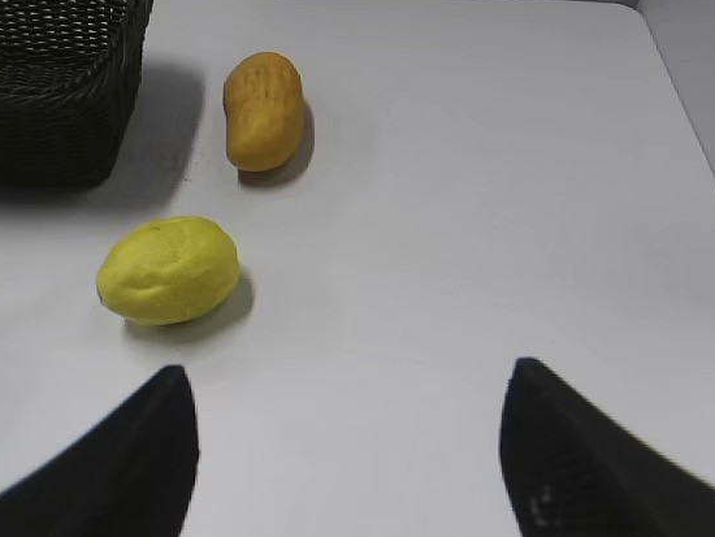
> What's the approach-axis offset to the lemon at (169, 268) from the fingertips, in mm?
Close to 239 millimeters.
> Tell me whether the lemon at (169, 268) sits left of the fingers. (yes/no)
yes
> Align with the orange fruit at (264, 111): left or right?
Hmm, left.
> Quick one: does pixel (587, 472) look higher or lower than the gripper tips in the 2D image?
In the 2D image, pixel (587, 472) appears lower than the gripper tips.
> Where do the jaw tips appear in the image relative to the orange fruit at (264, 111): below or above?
In the image, the jaw tips are below the orange fruit at (264, 111).
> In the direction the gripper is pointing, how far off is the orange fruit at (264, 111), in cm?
The orange fruit at (264, 111): 38.0 centimeters.
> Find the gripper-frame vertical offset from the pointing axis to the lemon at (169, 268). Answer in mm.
It's 71 millimeters down.
